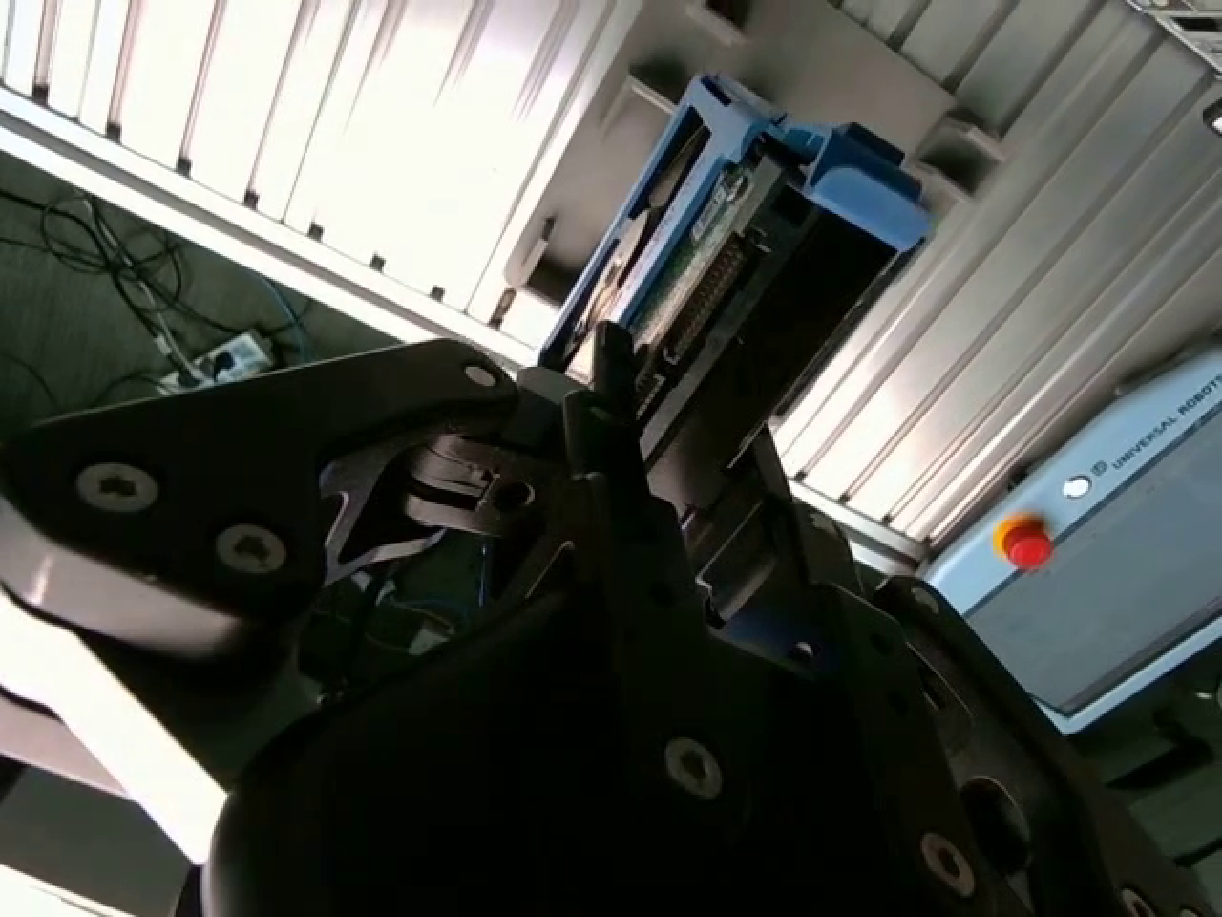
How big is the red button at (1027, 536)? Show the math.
Actual span ≈ 3.8 cm
Endpoints: (1005, 559), (1043, 521)
Span in the image = √((1043 - 1005)² + (559 - 521)²) = 54 px
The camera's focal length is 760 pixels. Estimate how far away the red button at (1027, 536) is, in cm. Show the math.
Depth = focal length · actual span / span in the image = 760 · 3.8 / 54 = 53.5 cm
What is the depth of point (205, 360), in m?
1.383
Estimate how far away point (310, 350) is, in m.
1.397
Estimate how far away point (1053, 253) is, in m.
0.457
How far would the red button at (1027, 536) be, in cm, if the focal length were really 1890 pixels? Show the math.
Depth = focal length · actual span / span in the image = 1890 · 3.8 / 54 = 133.0 cm
